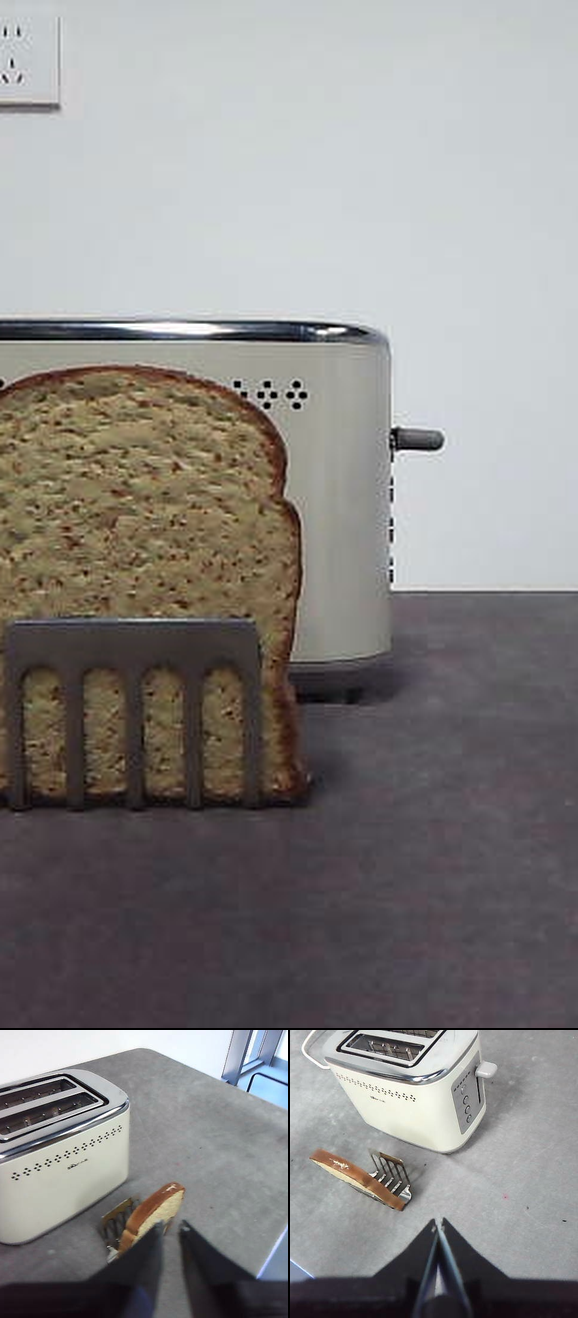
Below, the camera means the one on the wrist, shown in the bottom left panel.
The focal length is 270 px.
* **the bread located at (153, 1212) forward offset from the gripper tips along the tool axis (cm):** 17.0
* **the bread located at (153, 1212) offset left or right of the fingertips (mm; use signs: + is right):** -21
